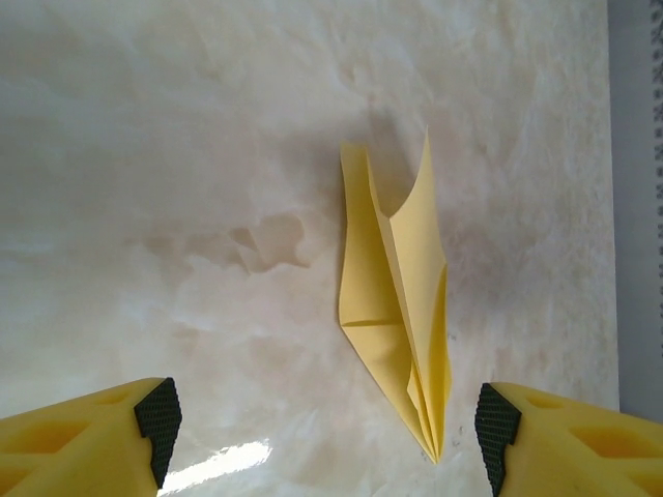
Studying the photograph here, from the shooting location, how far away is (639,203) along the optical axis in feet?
2.037

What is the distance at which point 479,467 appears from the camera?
309mm

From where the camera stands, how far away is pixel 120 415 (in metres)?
0.072

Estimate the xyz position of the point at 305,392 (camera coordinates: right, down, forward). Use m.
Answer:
(-0.010, 0.070, 0.201)

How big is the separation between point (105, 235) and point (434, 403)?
20.3cm

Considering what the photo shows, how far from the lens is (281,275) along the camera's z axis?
7.63 inches

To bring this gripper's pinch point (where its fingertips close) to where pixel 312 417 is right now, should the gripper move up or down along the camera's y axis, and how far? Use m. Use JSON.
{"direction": "down", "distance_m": 0.049}

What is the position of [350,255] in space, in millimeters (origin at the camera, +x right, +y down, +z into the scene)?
(14, 2, 224)

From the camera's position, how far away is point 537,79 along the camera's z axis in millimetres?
408

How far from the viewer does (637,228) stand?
0.622m

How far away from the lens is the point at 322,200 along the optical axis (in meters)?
0.213

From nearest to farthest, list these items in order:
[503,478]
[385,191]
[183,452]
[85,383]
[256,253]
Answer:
1. [503,478]
2. [85,383]
3. [183,452]
4. [256,253]
5. [385,191]

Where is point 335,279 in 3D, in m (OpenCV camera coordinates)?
(0.006, 0.014, 0.217)

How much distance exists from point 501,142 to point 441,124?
94 mm

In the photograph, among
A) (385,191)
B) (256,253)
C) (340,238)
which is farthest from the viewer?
(385,191)

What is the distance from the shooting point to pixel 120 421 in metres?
0.071

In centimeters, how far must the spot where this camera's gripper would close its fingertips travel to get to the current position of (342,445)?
14.1

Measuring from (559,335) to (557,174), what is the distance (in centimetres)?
17.3

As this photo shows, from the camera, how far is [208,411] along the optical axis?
167 mm

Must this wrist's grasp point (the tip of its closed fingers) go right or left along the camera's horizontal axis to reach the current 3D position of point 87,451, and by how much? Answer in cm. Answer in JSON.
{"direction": "left", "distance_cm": 3.7}

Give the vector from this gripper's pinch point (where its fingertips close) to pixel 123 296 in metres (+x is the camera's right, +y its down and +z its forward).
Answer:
(-0.074, -0.018, 0.054)

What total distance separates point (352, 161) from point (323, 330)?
0.094 metres

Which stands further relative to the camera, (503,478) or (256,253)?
(256,253)

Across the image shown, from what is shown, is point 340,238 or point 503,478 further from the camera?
point 340,238

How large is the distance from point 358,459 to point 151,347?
0.136m

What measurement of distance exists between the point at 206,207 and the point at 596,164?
21.73 inches

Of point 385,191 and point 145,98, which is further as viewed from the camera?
point 385,191
